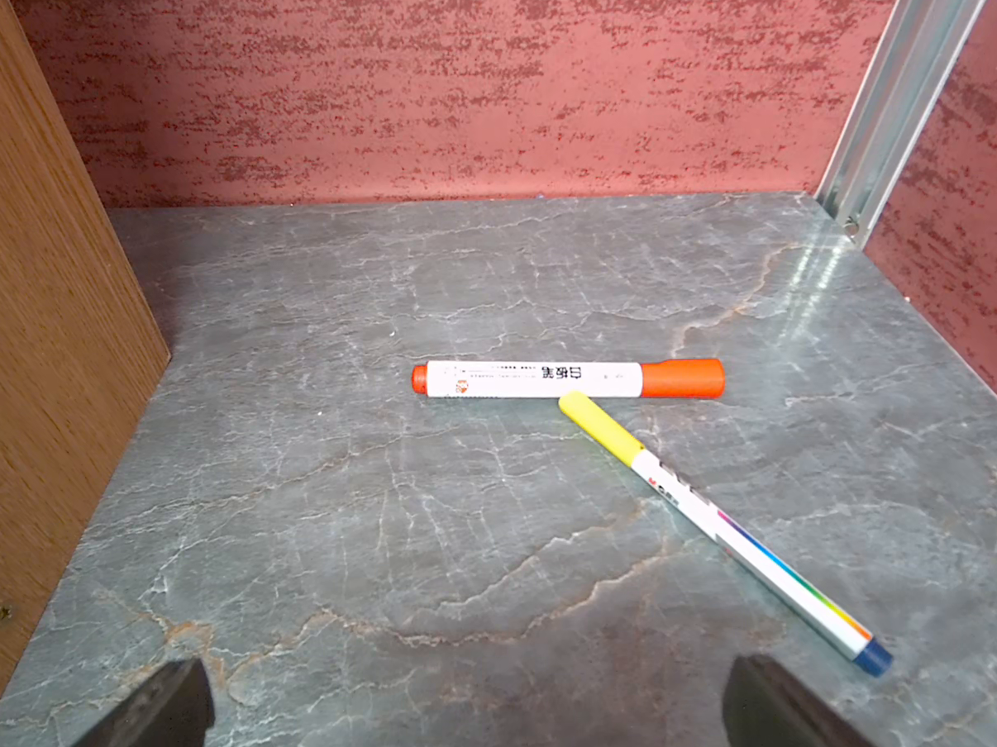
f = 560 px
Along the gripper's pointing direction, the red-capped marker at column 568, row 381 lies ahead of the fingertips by 6.6 in.
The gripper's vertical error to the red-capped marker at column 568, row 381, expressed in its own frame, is 1.1 in down.
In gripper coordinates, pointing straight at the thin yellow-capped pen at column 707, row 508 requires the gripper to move down.
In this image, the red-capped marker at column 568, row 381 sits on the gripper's right.
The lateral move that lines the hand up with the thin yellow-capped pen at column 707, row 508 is 3.7 in to the right.
